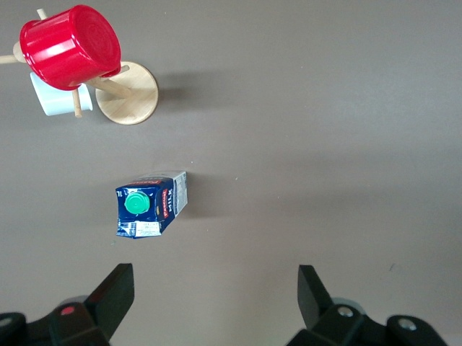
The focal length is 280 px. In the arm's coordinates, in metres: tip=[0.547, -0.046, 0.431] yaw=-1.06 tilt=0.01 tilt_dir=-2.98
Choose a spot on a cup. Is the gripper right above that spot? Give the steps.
Cup: pixel (56, 101)
Going straight down, the gripper lands at: (229, 184)
Offset right in the picture ≈ -0.254 m
Offset up in the picture ≈ 0.154 m
Picture right, in the arm's axes = (cos(yaw), sin(yaw)) = (cos(-1.06), sin(-1.06)) = (0.489, -0.872)
Picture up, in the arm's axes = (-sin(yaw), cos(yaw)) = (0.872, 0.489)
Move = offset right * picture right + offset up * picture up = -0.254 * (0.489, -0.872) + 0.154 * (0.872, 0.489) = (0.010, 0.297) m
New position = tip + move = (0.547, -0.046) + (0.010, 0.297) = (0.557, 0.251) m
Distance to move = sqrt(0.010^2 + 0.297^2) = 0.297 m
Lined up (within 0.02 m)? 0.297 >= 0.02, so no
